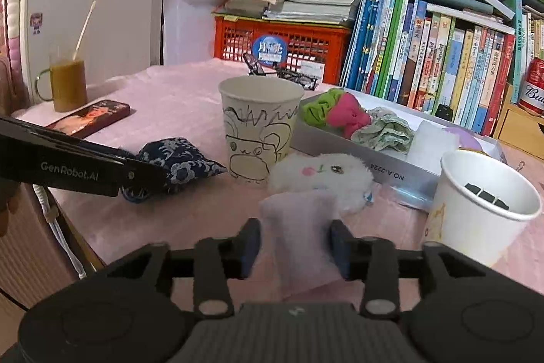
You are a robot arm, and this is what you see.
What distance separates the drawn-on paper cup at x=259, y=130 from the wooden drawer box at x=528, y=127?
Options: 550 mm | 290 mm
550 mm

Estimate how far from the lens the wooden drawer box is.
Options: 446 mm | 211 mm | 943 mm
446 mm

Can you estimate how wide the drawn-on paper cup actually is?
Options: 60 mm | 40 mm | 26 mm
60 mm

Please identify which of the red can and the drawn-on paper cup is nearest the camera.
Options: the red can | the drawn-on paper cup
the drawn-on paper cup

